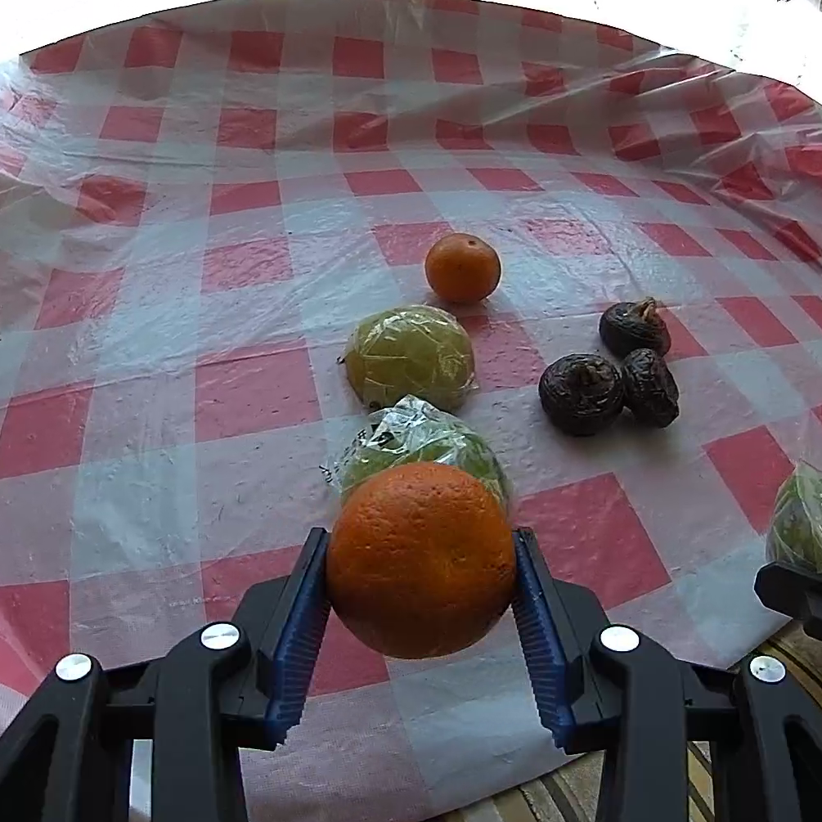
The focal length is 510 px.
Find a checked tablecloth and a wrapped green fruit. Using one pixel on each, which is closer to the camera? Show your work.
Checked tablecloth: pixel (53, 334), depth ≈ 23.6 cm
Wrapped green fruit: pixel (421, 445), depth ≈ 16.3 cm
Comparison: 16.3 < 23.6
Answer: wrapped green fruit
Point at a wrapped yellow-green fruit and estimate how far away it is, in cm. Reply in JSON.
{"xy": [411, 359], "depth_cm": 20.9}
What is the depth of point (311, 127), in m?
0.43
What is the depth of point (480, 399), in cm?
22.9
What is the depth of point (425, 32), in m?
0.46
